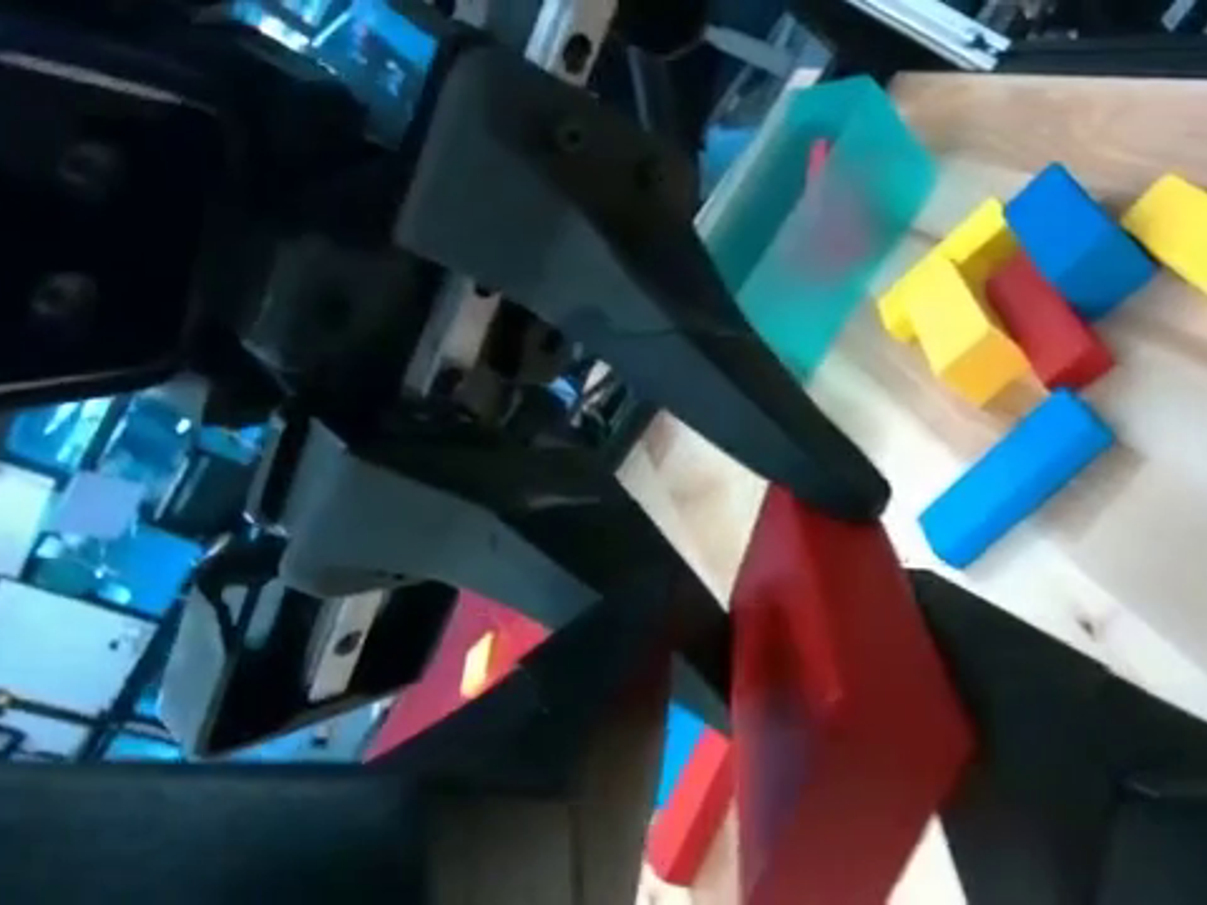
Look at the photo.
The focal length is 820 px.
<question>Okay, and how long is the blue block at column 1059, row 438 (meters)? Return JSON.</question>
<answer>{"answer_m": 0.074}</answer>
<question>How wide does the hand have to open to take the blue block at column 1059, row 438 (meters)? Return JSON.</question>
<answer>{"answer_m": 0.026}</answer>
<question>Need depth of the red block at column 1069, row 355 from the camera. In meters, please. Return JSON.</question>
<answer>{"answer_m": 0.299}</answer>
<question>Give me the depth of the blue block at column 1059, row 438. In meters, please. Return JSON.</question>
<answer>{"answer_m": 0.286}</answer>
